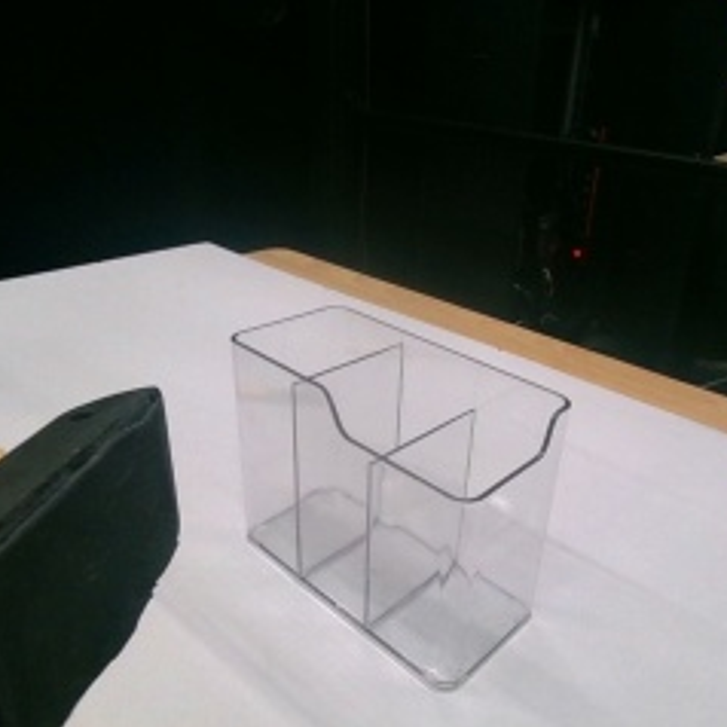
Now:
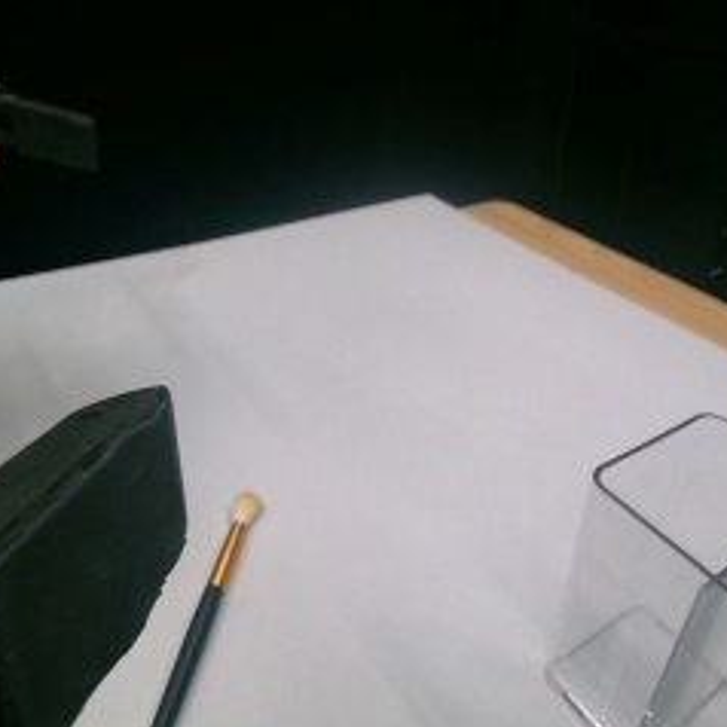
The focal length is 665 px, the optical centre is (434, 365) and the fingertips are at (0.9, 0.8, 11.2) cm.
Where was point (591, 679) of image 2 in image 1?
[284, 536]
